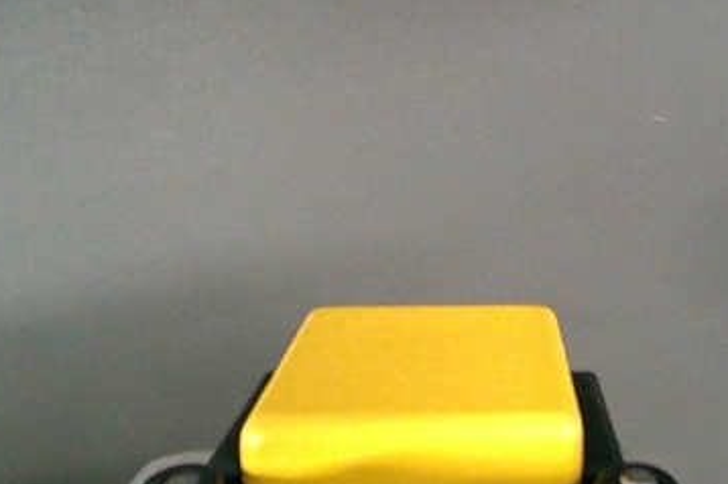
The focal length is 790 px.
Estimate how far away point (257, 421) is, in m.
0.116
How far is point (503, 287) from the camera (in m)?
0.412
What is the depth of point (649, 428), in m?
0.420
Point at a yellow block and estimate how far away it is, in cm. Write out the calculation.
Pixel: (411, 442)
Endpoints: (245, 467), (580, 467)
Apparent span = 580 - 245 = 335 px
True span ≈ 4.9 cm
Depth = focal length * true span / apparent span = 790 * 4.9 / 335 = 11.6 cm
